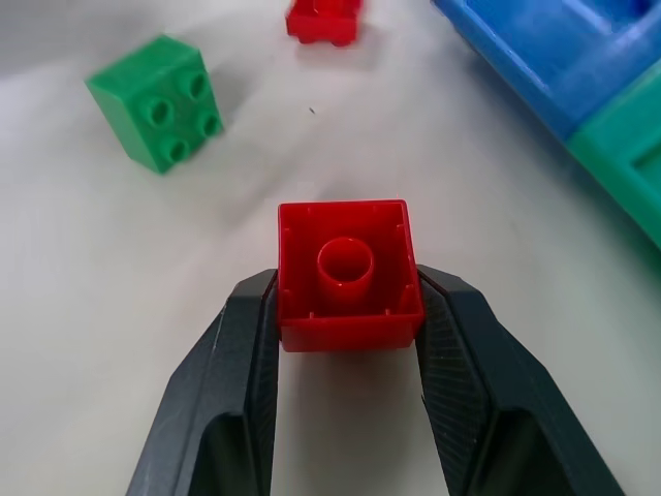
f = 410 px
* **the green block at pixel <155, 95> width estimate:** 3.7 centimeters
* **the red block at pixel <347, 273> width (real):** 2.9 centimeters
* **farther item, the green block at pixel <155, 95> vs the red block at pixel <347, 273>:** the green block
